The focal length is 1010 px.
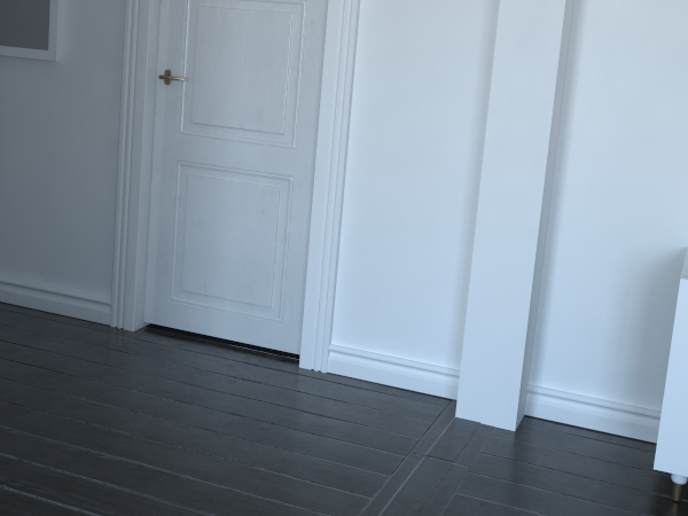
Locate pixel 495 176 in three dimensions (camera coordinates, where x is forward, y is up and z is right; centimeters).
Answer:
(359, 29, 54)

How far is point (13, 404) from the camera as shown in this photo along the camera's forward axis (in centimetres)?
356

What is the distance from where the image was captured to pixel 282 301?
4261 mm

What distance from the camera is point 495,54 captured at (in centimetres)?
350

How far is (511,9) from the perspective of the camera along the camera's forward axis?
3458mm

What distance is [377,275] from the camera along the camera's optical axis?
403cm

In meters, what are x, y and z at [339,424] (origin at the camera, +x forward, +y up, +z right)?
(3.65, -0.59, -0.02)

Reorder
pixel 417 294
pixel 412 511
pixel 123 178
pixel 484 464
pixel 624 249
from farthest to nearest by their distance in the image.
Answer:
1. pixel 123 178
2. pixel 417 294
3. pixel 624 249
4. pixel 484 464
5. pixel 412 511

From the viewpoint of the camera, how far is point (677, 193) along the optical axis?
3576 millimetres

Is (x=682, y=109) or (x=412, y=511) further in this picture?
(x=682, y=109)

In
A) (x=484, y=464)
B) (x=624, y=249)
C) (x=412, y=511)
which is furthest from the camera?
(x=624, y=249)

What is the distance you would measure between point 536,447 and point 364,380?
794 millimetres

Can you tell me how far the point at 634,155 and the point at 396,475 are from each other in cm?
140

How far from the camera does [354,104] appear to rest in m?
3.93

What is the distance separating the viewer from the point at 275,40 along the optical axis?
13.3ft

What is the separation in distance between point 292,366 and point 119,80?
143cm

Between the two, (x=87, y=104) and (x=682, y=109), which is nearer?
(x=682, y=109)

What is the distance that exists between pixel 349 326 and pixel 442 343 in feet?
1.27

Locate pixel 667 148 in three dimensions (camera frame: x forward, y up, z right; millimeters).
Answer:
(3557, 385, 1131)

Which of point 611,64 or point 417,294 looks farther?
point 417,294

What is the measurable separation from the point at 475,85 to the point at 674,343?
1.21m

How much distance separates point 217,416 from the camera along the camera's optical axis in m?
3.61

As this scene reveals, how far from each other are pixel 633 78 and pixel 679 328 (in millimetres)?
950
